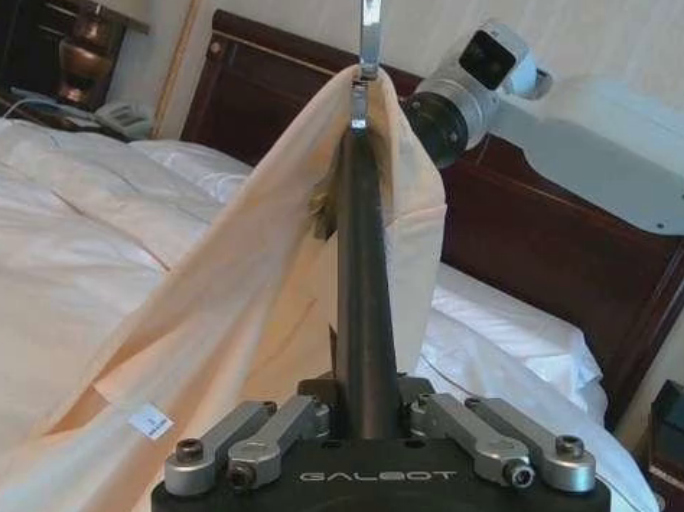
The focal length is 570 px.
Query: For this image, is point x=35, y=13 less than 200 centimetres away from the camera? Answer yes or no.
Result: no
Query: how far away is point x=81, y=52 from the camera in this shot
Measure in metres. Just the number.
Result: 2.35
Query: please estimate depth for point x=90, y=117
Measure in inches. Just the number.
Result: 90
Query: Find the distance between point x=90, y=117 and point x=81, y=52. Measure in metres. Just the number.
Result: 0.31
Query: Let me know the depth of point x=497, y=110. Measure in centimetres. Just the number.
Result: 51
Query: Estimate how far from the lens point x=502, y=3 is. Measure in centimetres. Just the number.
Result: 182
